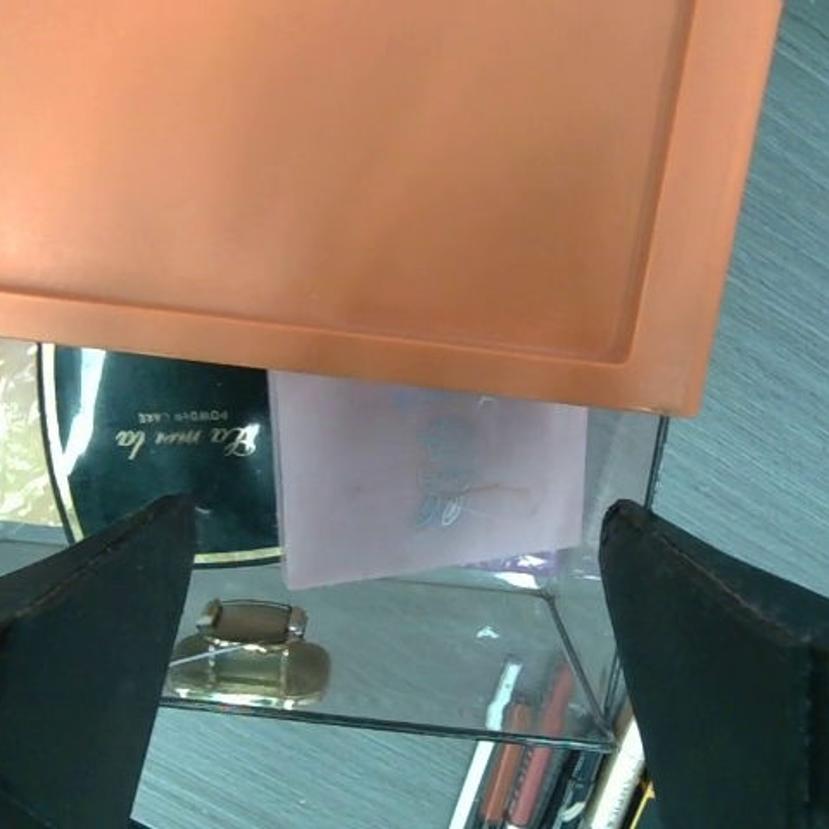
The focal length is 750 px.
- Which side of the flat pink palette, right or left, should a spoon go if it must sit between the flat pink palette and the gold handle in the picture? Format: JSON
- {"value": "left"}
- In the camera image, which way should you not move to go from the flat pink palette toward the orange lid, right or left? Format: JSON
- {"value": "right"}
